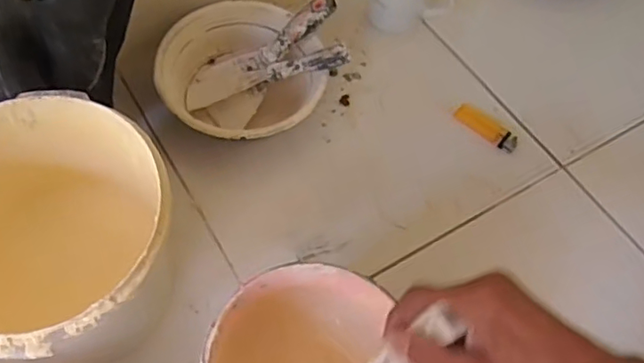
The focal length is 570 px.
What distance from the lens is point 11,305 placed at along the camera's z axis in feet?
1.657

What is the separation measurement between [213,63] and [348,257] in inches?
11.92

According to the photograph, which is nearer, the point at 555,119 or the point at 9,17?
the point at 9,17

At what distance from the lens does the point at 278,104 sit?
27.57 inches

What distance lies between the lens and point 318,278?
1.542 feet

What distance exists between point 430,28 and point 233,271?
43.6 cm

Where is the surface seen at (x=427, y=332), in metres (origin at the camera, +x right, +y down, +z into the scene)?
(0.062, 0.091, 0.361)

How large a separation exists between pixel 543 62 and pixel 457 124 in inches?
8.63

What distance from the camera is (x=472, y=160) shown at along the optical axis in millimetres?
725

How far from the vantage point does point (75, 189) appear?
1.767ft

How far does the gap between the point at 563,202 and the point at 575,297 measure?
0.107 m

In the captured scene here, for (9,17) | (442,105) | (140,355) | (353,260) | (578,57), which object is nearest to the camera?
(9,17)

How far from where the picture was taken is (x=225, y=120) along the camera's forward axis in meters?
0.690

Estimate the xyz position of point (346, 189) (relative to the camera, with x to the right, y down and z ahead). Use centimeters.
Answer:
(2.6, 1.0, 68.4)

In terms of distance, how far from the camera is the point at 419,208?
68.6cm

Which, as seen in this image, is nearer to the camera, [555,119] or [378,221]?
[378,221]

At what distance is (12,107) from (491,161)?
0.532 metres

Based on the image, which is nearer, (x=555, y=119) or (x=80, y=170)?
(x=80, y=170)

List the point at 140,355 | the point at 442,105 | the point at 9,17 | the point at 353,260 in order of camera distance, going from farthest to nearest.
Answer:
the point at 442,105 → the point at 353,260 → the point at 140,355 → the point at 9,17

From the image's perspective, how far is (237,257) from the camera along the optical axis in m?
0.623

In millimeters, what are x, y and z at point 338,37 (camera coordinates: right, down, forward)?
(20, -199, 805)

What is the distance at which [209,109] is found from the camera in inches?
27.39

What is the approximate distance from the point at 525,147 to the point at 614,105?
224 millimetres
